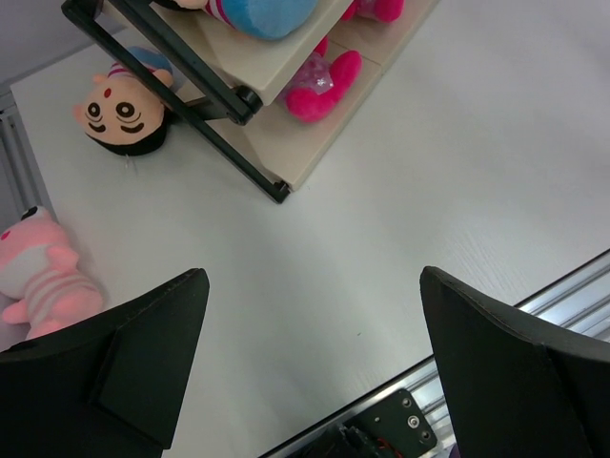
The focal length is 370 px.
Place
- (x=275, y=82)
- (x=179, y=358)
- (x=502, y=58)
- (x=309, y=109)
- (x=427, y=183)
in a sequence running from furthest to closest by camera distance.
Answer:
(x=502, y=58) → (x=427, y=183) → (x=309, y=109) → (x=275, y=82) → (x=179, y=358)

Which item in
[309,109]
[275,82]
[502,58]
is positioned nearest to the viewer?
[275,82]

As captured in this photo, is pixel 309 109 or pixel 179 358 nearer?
pixel 179 358

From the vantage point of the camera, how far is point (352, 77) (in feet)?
1.590

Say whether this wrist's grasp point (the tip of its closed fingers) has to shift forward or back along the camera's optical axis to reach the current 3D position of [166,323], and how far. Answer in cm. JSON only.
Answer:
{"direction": "back", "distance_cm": 4.0}

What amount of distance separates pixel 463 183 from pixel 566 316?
0.209 metres

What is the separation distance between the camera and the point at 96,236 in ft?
1.762

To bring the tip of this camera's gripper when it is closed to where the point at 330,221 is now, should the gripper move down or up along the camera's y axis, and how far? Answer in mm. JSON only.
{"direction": "up", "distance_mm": 30}

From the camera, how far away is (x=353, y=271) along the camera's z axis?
494 mm

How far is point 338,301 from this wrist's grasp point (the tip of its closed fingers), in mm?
346

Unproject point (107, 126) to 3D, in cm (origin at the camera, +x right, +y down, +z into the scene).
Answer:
(-27.5, -14.0, 50.1)

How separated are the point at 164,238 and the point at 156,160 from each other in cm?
12.4

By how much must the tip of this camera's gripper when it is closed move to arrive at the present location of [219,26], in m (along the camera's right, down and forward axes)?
(-0.081, -0.201, 0.181)

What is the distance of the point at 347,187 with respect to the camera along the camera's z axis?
1.729ft

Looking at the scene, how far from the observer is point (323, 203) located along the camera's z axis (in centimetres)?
52.3

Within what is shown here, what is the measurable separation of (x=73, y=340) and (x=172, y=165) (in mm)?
520

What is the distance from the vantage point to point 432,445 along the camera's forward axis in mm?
429

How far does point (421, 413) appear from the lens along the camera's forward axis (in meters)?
0.439

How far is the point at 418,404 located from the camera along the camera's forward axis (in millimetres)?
445

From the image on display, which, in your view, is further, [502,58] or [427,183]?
[502,58]

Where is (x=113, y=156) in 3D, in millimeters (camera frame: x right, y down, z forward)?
(-303, -114, 571)

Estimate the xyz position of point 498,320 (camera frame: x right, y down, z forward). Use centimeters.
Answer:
(4.5, 2.2, 8.9)

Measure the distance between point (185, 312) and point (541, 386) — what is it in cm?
10.2

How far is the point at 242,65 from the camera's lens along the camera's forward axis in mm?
318

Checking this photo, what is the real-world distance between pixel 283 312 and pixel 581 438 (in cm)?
43.7

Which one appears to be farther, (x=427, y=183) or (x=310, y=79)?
(x=427, y=183)

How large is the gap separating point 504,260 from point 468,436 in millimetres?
434
